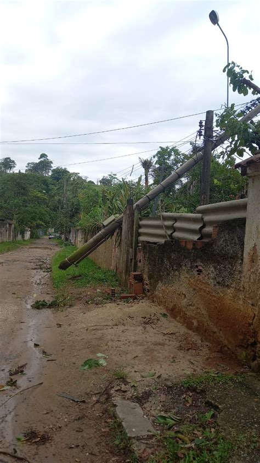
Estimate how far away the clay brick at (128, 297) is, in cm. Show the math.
Opposite edges: (119, 297), (136, 296)
Actual span ≈ 34.4 cm
Apparent span = √((136 - 119)² + (297 - 296)²) = 17 px
Focal length ≈ 340 px
Depth = focal length · actual span / apparent span = 340 · 34.4 / 17 = 688.0 cm
